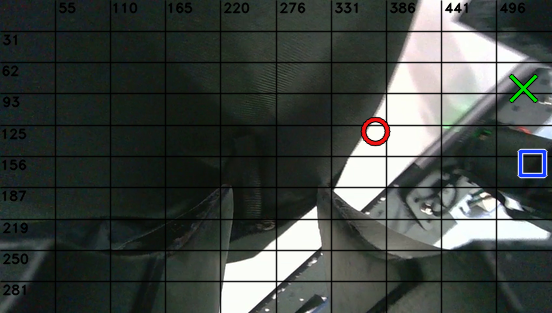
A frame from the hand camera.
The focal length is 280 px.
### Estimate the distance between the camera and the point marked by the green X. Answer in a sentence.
Its depth is about 28.2 cm.

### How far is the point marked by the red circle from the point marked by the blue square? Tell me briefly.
~13.0 cm

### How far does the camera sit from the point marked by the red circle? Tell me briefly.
Approximately 25.4 cm.

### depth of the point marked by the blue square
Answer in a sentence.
I'd say 23.2 cm.

